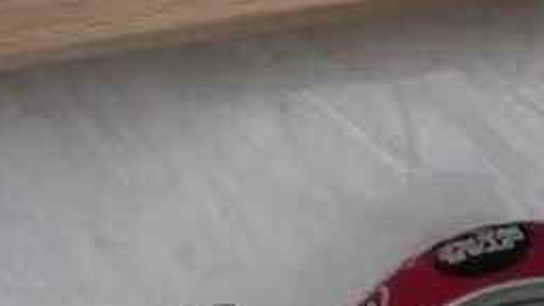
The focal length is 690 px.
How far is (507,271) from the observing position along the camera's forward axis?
7.3 centimetres

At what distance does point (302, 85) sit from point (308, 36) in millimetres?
14

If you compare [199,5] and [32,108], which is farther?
[32,108]

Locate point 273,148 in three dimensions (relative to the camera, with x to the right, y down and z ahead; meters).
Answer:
(0.001, -0.001, 0.208)

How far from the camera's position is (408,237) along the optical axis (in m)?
0.195

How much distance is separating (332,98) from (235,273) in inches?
2.32

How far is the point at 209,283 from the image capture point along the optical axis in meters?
0.209

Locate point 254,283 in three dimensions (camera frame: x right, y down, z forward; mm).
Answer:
(-5, 39, 206)

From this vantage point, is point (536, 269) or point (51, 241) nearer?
point (536, 269)

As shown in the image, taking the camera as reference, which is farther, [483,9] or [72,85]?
[72,85]

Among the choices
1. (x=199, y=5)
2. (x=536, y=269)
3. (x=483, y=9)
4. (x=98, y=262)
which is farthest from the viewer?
(x=98, y=262)

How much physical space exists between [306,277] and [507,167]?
67mm

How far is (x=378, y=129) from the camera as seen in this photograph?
200 millimetres

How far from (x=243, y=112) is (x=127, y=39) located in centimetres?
4.6

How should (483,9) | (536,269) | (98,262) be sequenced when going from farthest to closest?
(98,262) > (483,9) > (536,269)

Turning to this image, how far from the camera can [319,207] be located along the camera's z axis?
20.3cm

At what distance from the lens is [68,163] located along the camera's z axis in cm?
22.4

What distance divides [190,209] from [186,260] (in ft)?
0.049

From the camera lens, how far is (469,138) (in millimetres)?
193

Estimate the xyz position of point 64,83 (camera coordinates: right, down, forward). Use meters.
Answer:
(-0.060, -0.020, 0.226)

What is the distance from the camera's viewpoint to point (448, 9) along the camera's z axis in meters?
0.198

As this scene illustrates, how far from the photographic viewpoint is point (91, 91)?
0.734 ft

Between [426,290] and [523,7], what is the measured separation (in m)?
0.141
